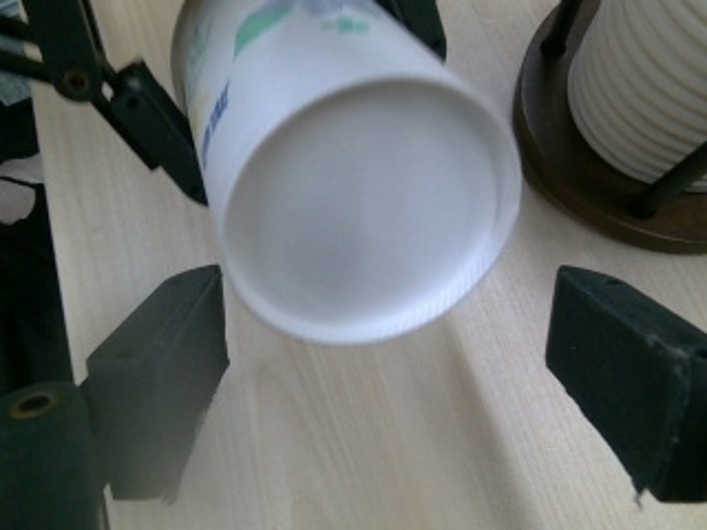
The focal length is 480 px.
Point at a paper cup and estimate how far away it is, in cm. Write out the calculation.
Location: (359, 160)
Opposite edges: (206, 191), (495, 115)
Apparent span = √((495 - 206)² + (191 - 115)²) = 299 px
Actual span ≈ 4.9 cm
Depth = focal length × actual span / apparent span = 480 × 4.9 / 299 = 7.9 cm
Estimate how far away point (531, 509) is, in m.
0.15
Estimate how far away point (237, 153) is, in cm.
7.5
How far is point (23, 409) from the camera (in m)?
0.06
